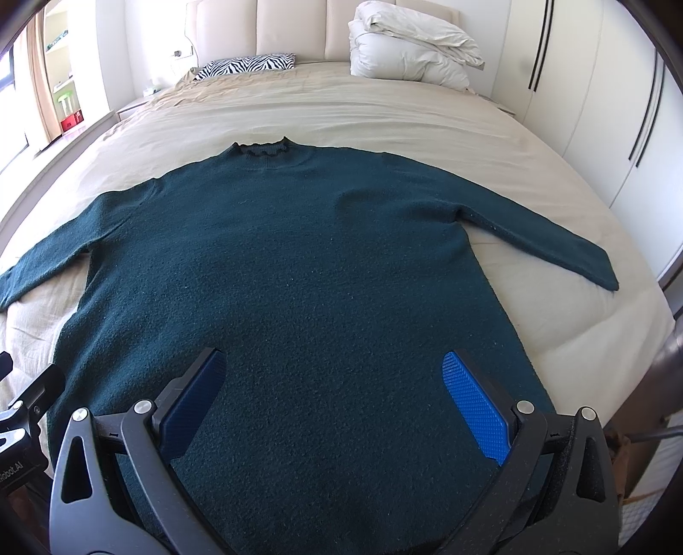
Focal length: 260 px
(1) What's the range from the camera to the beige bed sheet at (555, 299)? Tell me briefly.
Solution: 28.1 cm or so.
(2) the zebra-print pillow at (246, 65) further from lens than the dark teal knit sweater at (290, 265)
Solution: Yes
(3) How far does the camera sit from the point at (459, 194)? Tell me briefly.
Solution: About 38.8 cm.
